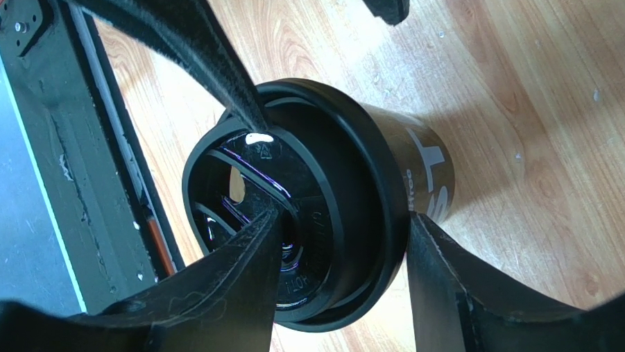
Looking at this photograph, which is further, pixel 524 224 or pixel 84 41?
pixel 84 41

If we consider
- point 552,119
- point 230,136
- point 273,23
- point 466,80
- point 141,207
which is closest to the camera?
point 230,136

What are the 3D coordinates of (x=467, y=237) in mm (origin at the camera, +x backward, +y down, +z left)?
(-218, 31, -77)

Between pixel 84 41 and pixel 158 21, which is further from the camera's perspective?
pixel 84 41

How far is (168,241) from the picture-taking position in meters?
0.373

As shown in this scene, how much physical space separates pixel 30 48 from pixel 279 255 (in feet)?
1.398

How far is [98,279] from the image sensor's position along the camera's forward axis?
42.1 centimetres

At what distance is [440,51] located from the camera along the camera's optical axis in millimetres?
215

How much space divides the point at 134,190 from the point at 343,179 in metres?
0.306

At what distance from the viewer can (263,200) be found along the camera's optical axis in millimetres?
150

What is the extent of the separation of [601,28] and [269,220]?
6.10 inches

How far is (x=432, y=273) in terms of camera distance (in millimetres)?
97

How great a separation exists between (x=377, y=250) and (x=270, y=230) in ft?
0.110

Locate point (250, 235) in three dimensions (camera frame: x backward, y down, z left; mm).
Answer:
(-122, 16, 16)

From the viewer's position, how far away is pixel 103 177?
40.3 cm

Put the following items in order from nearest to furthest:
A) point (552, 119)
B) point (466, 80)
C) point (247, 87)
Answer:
point (247, 87) < point (552, 119) < point (466, 80)

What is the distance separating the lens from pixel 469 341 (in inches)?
2.70

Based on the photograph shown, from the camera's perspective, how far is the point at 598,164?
18.0 cm

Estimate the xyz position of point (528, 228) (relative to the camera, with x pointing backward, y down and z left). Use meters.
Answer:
(-0.200, 0.024, -0.100)

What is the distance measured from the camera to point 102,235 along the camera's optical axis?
0.412 metres

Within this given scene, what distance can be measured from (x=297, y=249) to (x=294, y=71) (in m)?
0.153

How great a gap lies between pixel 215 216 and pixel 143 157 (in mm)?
235
